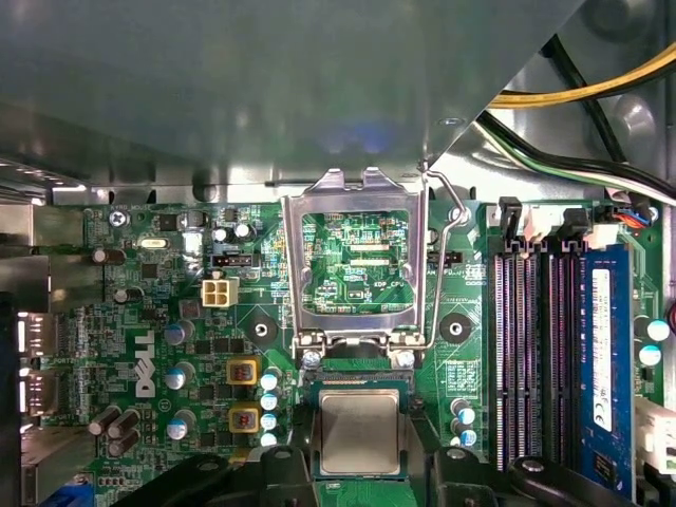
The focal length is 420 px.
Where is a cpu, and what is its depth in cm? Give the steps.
Position in the image: (359, 431)
Edge pixels: (361, 389), (361, 476)
Size in the image = 476 − 389 = 87 px
Real size ≈ 3.4 cm
Depth = focal length × real size / size in the image = 420 × 3.4 / 87 = 16.4 cm
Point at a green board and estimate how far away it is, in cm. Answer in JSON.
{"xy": [160, 318], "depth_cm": 16.4}
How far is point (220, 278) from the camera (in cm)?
15.9
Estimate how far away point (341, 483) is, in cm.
16.2
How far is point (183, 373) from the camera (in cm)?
15.7
